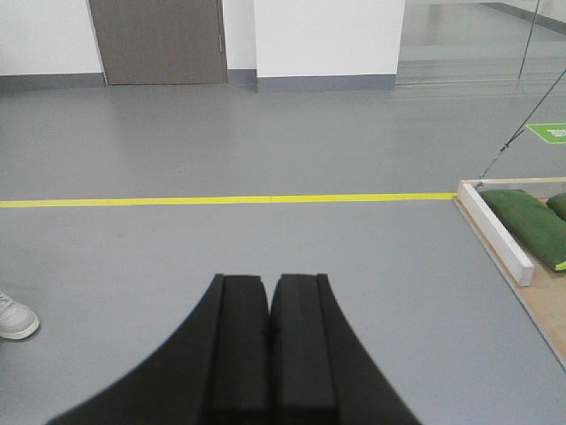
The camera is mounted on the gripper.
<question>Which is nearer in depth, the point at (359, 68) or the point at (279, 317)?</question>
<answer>the point at (279, 317)</answer>
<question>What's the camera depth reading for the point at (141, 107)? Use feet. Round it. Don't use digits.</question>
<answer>nine feet</answer>
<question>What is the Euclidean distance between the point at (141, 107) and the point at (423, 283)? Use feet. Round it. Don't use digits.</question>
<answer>seven feet</answer>
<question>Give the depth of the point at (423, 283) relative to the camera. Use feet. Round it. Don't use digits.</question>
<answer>five feet</answer>
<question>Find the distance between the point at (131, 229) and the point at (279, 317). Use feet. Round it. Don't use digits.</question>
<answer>five feet</answer>
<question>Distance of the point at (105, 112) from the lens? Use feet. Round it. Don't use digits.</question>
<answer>nine feet</answer>
